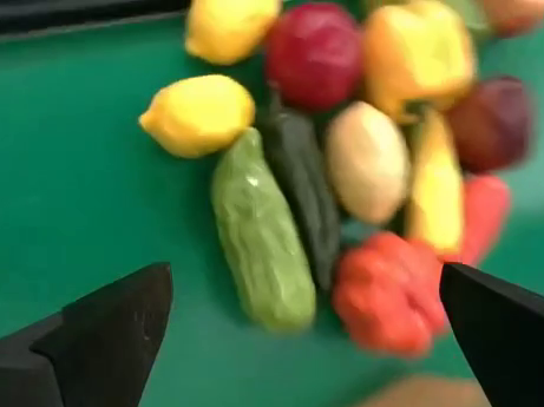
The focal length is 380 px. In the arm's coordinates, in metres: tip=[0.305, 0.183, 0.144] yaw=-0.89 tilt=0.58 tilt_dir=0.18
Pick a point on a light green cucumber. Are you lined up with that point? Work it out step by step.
Light green cucumber: pixel (259, 230)
Where the gripper would land: (222, 277)
Gap right in the picture: about 0.013 m
Gap up in the picture: about 0.028 m
Picture right, in the arm's axes = (cos(yaw), sin(yaw)) = (cos(-0.89), sin(-0.89)) = (0.629, -0.777)
Picture up, in the arm's axes = (-sin(yaw), cos(yaw)) = (0.777, 0.629)
Move = gap right * picture right + gap up * picture up = 0.013 * (0.629, -0.777) + 0.028 * (0.777, 0.629) = (0.030, 0.008) m
New position = tip + move = (0.305, 0.183) + (0.030, 0.008) = (0.335, 0.191) m
Distance to move = sqrt(0.030^2 + 0.008^2) = 0.031 m
Lined up (within 0.02 m)? 0.031 >= 0.02, so no
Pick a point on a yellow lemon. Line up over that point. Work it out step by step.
Yellow lemon: pixel (196, 115)
Where the gripper would land: (222, 277)
Gap right in the picture: about -0.024 m
Gap up in the picture: about 0.096 m
Picture right, in the arm's axes = (cos(yaw), sin(yaw)) = (cos(-0.89), sin(-0.89)) = (0.629, -0.777)
Picture up, in the arm's axes = (-sin(yaw), cos(yaw)) = (0.777, 0.629)
Move = gap right * picture right + gap up * picture up = -0.024 * (0.629, -0.777) + 0.096 * (0.777, 0.629) = (0.059, 0.079) m
New position = tip + move = (0.305, 0.183) + (0.059, 0.079) = (0.364, 0.262) m
Distance to move = sqrt(0.059^2 + 0.079^2) = 0.099 m
Lined up already (within 0.02 m)? 0.099 >= 0.02, so no
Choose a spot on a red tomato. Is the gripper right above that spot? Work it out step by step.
Red tomato: pixel (390, 293)
Where the gripper would land: (222, 277)
Gap right in the picture: about 0.097 m
Gap up in the picture: about -0.009 m
Picture right, in the arm's axes = (cos(yaw), sin(yaw)) = (cos(-0.89), sin(-0.89)) = (0.629, -0.777)
Picture up, in the arm's axes = (-sin(yaw), cos(yaw)) = (0.777, 0.629)
Move = gap right * picture right + gap up * picture up = 0.097 * (0.629, -0.777) + (-0.009) * (0.777, 0.629) = (0.054, -0.081) m
New position = tip + move = (0.305, 0.183) + (0.054, -0.081) = (0.359, 0.102) m
Distance to move = sqrt(0.054^2 + (-0.081)^2) = 0.097 m
Lined up (within 0.02 m)? 0.097 >= 0.02, so no
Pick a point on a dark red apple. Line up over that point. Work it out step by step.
Dark red apple: pixel (312, 53)
Where the gripper would land: (222, 277)
Gap right in the picture: about 0.045 m
Gap up in the picture: about 0.140 m
Picture right, in the arm's axes = (cos(yaw), sin(yaw)) = (cos(-0.89), sin(-0.89)) = (0.629, -0.777)
Picture up, in the arm's axes = (-sin(yaw), cos(yaw)) = (0.777, 0.629)
Move = gap right * picture right + gap up * picture up = 0.045 * (0.629, -0.777) + 0.140 * (0.777, 0.629) = (0.137, 0.053) m
New position = tip + move = (0.305, 0.183) + (0.137, 0.053) = (0.442, 0.236) m
Distance to move = sqrt(0.137^2 + 0.053^2) = 0.147 m
Lined up already (within 0.02 m)? 0.147 >= 0.02, so no
